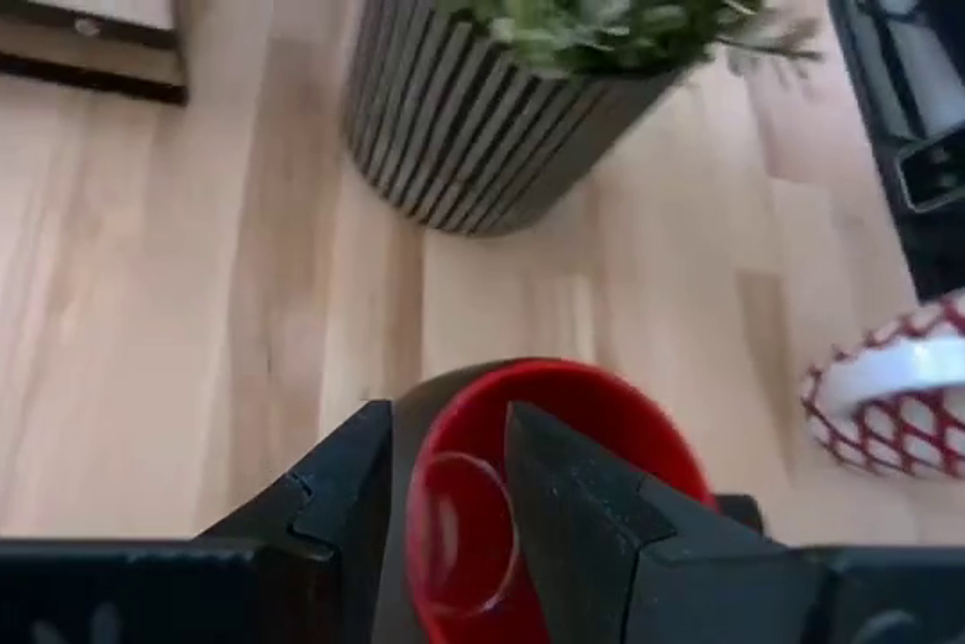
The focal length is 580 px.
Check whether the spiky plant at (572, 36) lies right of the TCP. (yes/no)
yes

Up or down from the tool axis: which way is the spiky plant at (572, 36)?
up

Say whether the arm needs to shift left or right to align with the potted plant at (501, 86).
right

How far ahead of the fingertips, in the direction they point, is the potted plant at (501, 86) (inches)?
4.5 inches

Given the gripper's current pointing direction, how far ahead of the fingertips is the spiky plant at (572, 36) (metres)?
0.067 metres

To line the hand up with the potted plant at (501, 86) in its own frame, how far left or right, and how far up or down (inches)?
right by 0.9 inches / up by 2.6 inches

